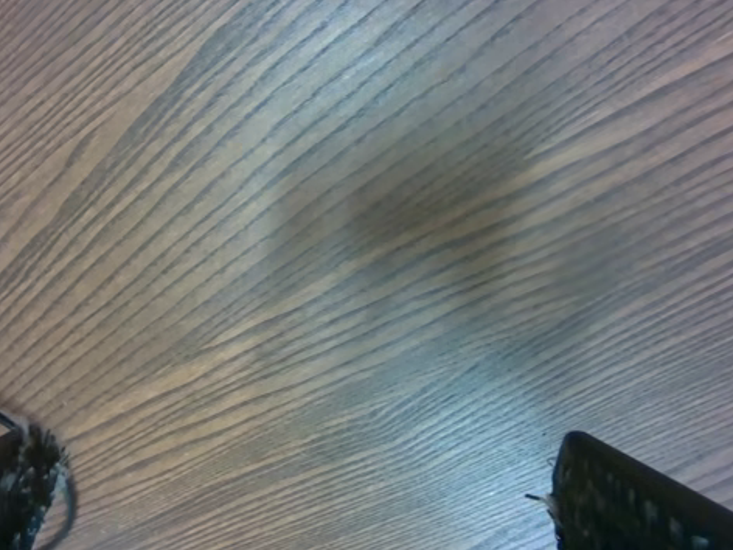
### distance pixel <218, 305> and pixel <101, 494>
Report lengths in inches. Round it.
About 6 in

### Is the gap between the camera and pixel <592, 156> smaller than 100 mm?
No

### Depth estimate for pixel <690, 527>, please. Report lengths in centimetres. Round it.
About 7 cm

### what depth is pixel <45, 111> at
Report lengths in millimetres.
About 231 mm

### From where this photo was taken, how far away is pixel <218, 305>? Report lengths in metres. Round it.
About 0.25 m

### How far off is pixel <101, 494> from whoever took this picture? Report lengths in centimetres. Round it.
About 29 cm

